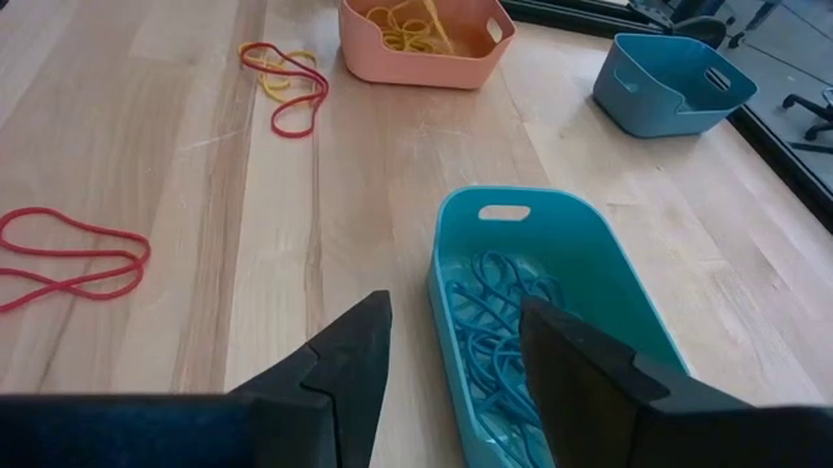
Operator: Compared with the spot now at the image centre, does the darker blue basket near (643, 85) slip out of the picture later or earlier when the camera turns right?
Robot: later
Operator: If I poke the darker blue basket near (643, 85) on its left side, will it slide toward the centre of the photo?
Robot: no
